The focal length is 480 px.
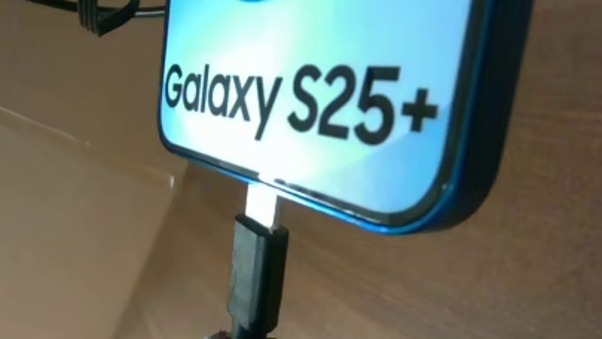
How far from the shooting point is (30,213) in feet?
2.403

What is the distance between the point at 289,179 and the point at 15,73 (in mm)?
768

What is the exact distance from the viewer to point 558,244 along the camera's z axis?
314 millimetres

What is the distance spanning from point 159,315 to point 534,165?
1.857ft

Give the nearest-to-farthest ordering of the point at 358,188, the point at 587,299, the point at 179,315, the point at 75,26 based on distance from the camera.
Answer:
the point at 358,188, the point at 587,299, the point at 179,315, the point at 75,26

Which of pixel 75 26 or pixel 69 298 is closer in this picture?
pixel 75 26

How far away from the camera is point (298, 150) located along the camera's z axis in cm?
6.5

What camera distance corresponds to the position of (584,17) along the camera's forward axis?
1.192 feet

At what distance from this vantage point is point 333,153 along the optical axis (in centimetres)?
6.1

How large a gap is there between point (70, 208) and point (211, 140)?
2.548 ft

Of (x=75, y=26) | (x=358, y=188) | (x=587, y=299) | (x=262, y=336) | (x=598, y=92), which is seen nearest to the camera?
(x=358, y=188)

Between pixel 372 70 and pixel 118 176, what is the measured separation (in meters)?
0.801

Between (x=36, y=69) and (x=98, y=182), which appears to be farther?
(x=98, y=182)

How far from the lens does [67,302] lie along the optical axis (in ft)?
2.574

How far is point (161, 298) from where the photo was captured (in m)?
0.728

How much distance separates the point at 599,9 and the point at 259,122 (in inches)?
14.58

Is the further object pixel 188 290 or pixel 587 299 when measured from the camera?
pixel 188 290

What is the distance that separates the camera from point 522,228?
33.6 centimetres

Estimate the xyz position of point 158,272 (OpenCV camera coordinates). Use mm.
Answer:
(-235, 170, 772)

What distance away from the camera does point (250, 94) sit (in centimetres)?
7.4

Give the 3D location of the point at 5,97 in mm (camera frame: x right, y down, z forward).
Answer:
(-445, -109, 687)

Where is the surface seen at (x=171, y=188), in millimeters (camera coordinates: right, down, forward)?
(-231, 33, 841)

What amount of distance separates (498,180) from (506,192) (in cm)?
1.2
